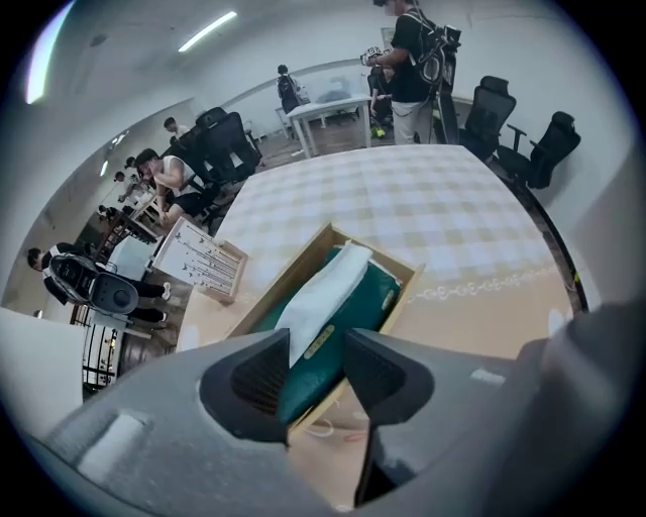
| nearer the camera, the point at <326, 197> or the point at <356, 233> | the point at <356, 233> |
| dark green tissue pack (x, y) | <358, 321> |
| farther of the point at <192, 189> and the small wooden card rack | the point at <192, 189> |
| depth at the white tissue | 106mm |
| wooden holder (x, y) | <295, 265> |
